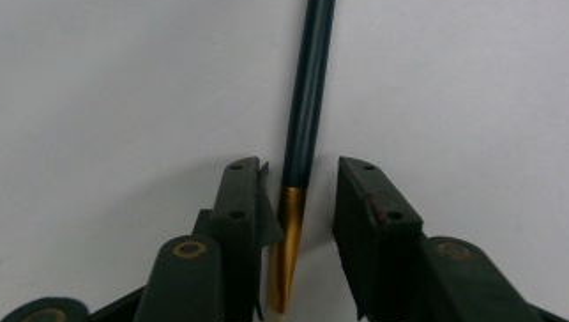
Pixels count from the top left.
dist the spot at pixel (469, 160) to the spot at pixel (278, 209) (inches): 2.2
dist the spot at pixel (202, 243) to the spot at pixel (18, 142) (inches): 2.6
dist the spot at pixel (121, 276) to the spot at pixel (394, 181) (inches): 3.2
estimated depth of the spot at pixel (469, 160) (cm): 11.2
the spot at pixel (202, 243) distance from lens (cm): 6.7
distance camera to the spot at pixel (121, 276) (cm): 10.3
